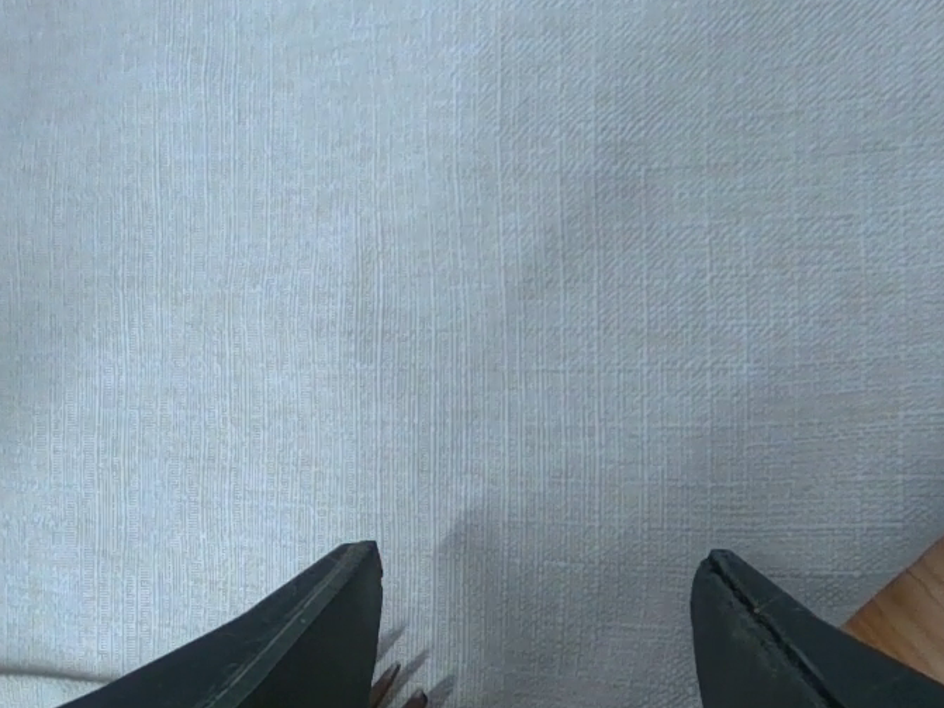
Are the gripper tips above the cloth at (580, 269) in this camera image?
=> No.
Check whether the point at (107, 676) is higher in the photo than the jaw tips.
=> No.
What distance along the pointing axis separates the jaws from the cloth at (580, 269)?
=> It's 4.8 cm.
